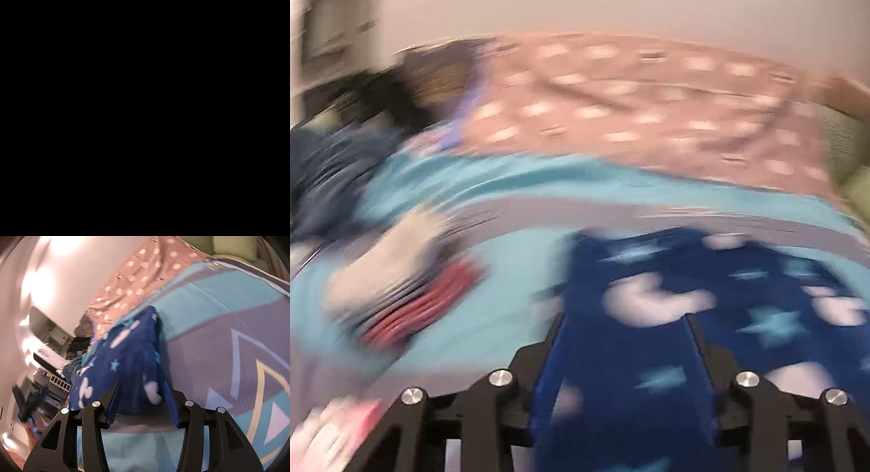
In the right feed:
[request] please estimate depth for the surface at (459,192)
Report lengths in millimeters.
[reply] 691 mm or so.
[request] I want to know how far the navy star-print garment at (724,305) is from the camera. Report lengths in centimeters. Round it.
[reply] It's 30 cm away.
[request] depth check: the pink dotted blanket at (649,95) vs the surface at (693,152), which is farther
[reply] The pink dotted blanket at (649,95), I'd say.
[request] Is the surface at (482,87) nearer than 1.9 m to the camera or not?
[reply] Yes.
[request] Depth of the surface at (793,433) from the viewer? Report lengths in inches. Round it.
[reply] Estimated at 2 in.
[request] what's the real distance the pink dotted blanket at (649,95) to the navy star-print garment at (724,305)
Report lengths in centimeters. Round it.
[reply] About 98 cm, straight-line.
